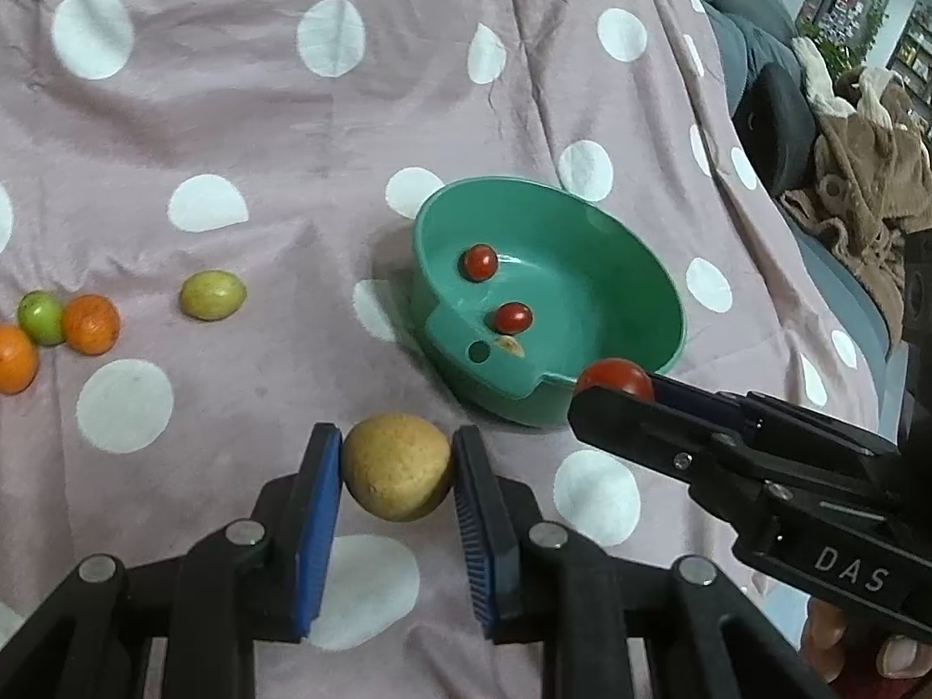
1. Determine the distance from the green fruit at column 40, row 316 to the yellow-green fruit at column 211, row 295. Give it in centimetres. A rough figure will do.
~12 cm
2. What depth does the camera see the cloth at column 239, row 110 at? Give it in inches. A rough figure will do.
About 14 in.
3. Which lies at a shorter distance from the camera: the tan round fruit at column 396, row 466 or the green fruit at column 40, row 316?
the tan round fruit
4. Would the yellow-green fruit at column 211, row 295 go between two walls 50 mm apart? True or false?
true
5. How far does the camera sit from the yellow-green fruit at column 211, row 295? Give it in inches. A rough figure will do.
It's about 12 in away.
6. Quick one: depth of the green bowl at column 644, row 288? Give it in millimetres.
About 365 mm.
